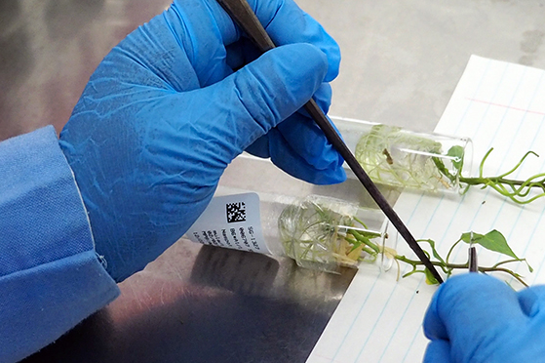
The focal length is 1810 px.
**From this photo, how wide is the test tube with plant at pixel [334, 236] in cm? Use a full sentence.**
The real-world width of the test tube with plant at pixel [334, 236] is close to 2.9 cm.

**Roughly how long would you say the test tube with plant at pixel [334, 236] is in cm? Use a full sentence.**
The object referred to as the test tube with plant at pixel [334, 236] is roughly 13.2 cm long.

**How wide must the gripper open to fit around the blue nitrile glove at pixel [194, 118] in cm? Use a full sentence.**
From the image, the width of the blue nitrile glove at pixel [194, 118] is estimated at 9.3 cm.

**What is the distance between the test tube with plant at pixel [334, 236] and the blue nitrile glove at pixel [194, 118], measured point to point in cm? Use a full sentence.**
The distance separating the test tube with plant at pixel [334, 236] and the blue nitrile glove at pixel [194, 118] is roughly 8.4 cm.

